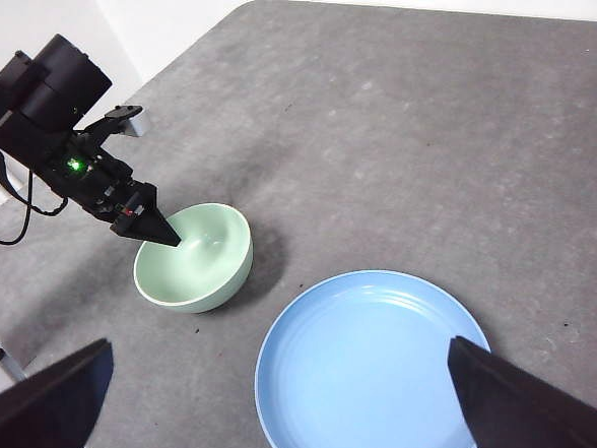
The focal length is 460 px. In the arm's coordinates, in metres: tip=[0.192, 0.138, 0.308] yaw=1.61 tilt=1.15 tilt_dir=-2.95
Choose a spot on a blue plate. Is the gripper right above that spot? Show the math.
Blue plate: pixel (358, 406)
Spot straight below the gripper: below the picture
Offset right in the picture ≈ -0.022 m
Offset up in the picture ≈ 0.102 m
Picture right, in the arm's axes = (cos(yaw), sin(yaw)) = (cos(1.61), sin(1.61)) = (-0.039, 0.999)
Picture up, in the arm's axes = (-sin(yaw), cos(yaw)) = (-0.999, -0.039)
Move = offset right * picture right + offset up * picture up = -0.022 * (-0.039, 0.999) + 0.102 * (-0.999, -0.039) = (-0.101, -0.026) m
Goal = tip + move = (0.192, 0.138) + (-0.101, -0.026) = (0.091, 0.112) m
Length of the move = sqrt((-0.101)^2 + (-0.026)^2) = 0.104 m
Lined up (within 0.02 m)? 0.104 >= 0.02, so no
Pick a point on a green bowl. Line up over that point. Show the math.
Green bowl: pixel (194, 276)
Spot straight below the gripper: below the picture
Offset right in the picture ≈ -0.194 m
Offset up in the picture ≈ 0.275 m
Picture right, in the arm's axes = (cos(yaw), sin(yaw)) = (cos(1.61), sin(1.61)) = (-0.039, 0.999)
Picture up, in the arm's axes = (-sin(yaw), cos(yaw)) = (-0.999, -0.039)
Move = offset right * picture right + offset up * picture up = -0.194 * (-0.039, 0.999) + 0.275 * (-0.999, -0.039) = (-0.267, -0.205) m
Goal = tip + move = (0.192, 0.138) + (-0.267, -0.205) = (-0.075, -0.067) m
Length of the move = sqrt((-0.267)^2 + (-0.205)^2) = 0.337 m
Lined up to begin with (within 0.02 m)? 0.337 >= 0.02, so no
